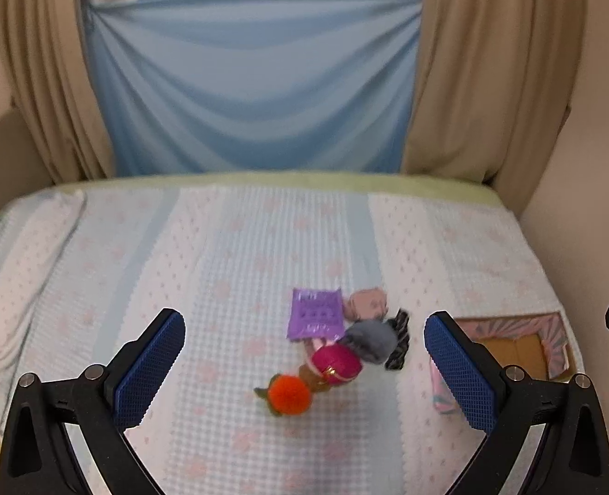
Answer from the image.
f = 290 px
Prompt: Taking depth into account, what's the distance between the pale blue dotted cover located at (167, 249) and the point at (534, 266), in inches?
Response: Roughly 46.3 inches.

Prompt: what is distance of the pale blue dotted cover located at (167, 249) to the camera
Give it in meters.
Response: 0.768 meters or so.

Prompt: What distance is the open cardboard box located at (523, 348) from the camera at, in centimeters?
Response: Its depth is about 49.7 centimeters.

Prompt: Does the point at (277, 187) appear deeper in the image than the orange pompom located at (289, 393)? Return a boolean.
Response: True

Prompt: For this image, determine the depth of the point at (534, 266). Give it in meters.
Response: Looks like 0.705 meters.

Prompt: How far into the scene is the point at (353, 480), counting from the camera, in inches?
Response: Approximately 13.7 inches.

